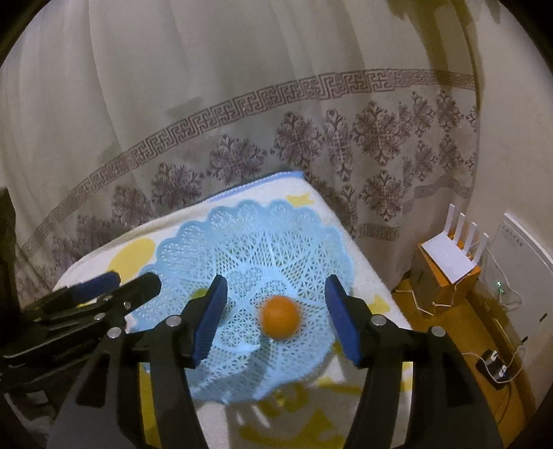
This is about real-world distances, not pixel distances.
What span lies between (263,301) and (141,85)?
0.470 m

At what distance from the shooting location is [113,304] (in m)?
0.089

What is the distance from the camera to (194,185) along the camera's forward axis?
18.67 inches

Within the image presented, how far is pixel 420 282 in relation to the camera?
714 millimetres

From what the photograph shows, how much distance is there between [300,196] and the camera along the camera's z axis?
33.8 centimetres

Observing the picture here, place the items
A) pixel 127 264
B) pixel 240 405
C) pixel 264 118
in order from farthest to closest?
pixel 264 118, pixel 127 264, pixel 240 405

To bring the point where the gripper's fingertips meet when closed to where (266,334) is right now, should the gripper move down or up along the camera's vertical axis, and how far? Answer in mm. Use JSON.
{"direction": "down", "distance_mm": 61}

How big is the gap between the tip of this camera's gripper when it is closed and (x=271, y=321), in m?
0.050

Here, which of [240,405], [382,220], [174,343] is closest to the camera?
[174,343]

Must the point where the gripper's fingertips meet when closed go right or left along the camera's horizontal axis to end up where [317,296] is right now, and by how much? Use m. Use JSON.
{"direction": "right", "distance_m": 0.036}

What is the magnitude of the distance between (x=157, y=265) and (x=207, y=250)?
66 millimetres

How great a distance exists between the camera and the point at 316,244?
20.3cm

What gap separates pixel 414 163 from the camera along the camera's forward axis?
0.535m

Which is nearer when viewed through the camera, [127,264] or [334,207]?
[127,264]

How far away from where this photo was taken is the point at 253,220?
0.255 m

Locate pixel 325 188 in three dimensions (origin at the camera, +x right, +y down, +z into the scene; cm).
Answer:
(12.3, -9.4, 50.8)

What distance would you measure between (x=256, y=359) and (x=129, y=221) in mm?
520

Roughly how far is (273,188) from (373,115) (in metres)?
0.260

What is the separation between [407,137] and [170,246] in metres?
0.621

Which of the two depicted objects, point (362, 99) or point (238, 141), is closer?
point (362, 99)

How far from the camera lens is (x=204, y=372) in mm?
143

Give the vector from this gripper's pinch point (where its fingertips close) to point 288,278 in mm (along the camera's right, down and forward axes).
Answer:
(13, 18, 90)

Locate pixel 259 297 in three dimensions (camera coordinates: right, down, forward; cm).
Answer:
(-1.6, 7.2, 20.9)

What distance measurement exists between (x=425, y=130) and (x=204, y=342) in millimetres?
727

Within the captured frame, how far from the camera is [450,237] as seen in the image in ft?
2.159

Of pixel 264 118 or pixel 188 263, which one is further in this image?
pixel 264 118

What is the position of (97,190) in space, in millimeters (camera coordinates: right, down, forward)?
(-453, -93, 399)
